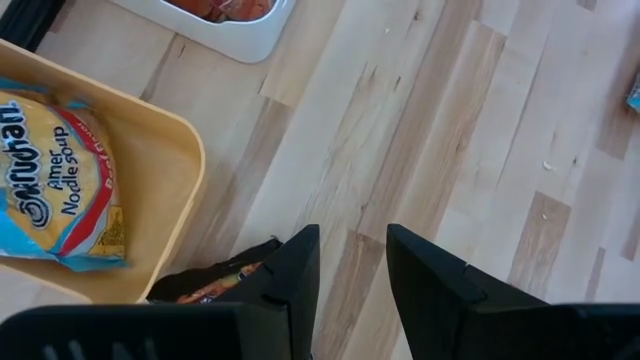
I need to point straight at the dark red-black Maruchan packet. How much left/right, how much up/down (centimeters)?
left 10.9, down 10.3
Looking at the image, how far left or right of the fingertips is the white bin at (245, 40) (centimeters)?
left 7.4
Would a 18cm advance of the TCP along its approach vector fall short of the dark red-black Maruchan packet? Reply YES or NO.
NO
I'd like the distance from the camera to the white bin. Answer in centimeters. Number only.
26.1
